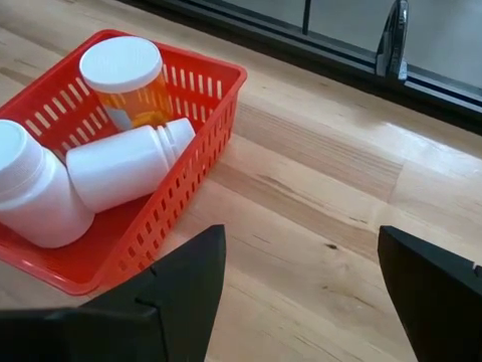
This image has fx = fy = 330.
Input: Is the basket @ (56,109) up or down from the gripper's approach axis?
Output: Up.
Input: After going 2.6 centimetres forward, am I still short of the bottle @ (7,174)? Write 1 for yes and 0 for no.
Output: 1
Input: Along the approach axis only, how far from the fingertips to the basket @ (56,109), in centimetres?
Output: 10.4 centimetres.
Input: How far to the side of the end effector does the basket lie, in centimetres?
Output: 14.6 centimetres to the left.
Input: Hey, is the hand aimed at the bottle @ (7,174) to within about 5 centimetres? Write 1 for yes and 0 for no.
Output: 0
